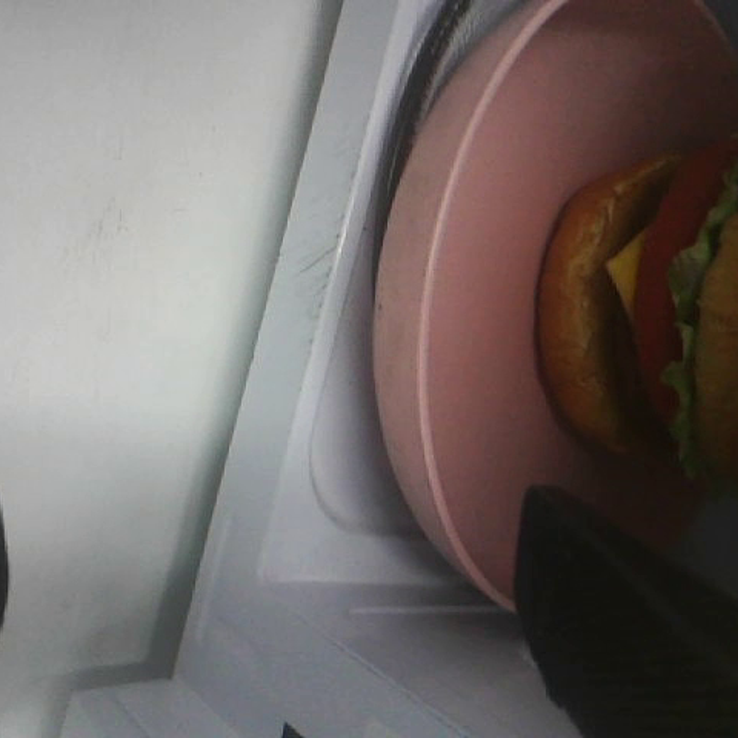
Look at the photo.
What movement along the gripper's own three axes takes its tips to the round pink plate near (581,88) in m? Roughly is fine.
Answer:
0.11 to the right / 0.06 up / 0.17 forward
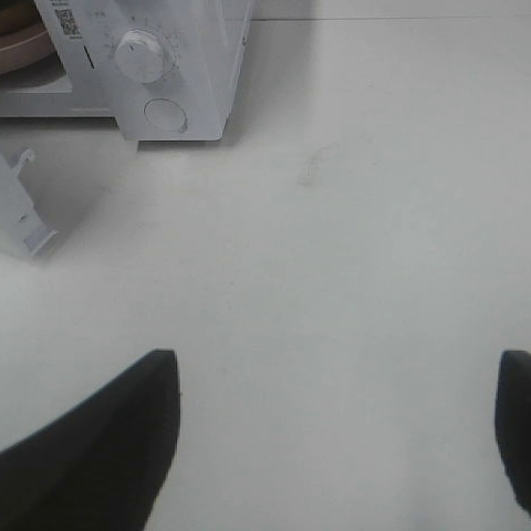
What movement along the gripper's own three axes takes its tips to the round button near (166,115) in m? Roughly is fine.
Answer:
0.15 to the left / 0.00 up / 0.40 forward
